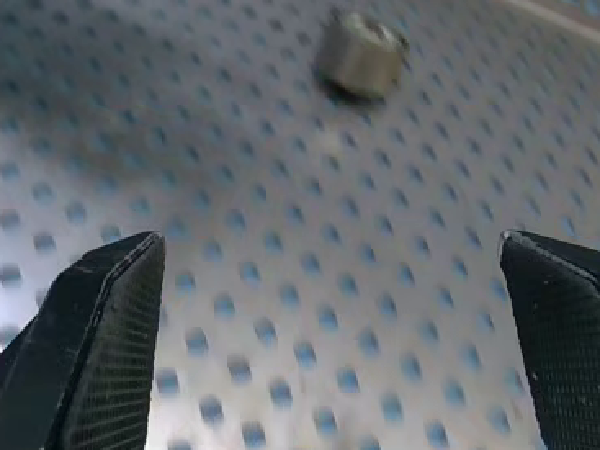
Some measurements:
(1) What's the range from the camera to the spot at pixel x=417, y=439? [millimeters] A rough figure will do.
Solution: 190
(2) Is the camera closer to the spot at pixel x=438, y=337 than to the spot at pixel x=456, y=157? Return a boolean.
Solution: True
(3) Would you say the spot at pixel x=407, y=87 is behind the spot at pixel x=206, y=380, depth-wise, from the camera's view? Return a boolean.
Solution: True
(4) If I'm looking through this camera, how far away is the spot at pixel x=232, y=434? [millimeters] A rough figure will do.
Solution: 180
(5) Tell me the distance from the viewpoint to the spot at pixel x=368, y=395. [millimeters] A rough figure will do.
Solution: 194
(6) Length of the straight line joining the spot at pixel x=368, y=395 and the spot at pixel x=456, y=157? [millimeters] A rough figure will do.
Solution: 109
